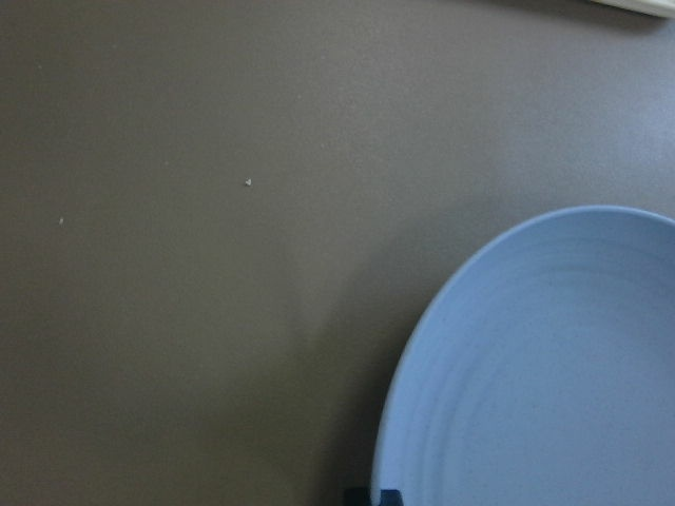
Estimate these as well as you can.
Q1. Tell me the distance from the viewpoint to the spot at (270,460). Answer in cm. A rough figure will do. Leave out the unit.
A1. 17

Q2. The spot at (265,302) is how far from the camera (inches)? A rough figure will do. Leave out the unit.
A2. 7

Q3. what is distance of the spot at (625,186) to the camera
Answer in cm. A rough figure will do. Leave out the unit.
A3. 24

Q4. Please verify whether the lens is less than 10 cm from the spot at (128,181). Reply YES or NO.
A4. NO

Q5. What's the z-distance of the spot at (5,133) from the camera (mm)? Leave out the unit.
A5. 169

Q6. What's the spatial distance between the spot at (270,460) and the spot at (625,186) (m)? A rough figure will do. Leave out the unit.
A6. 0.21

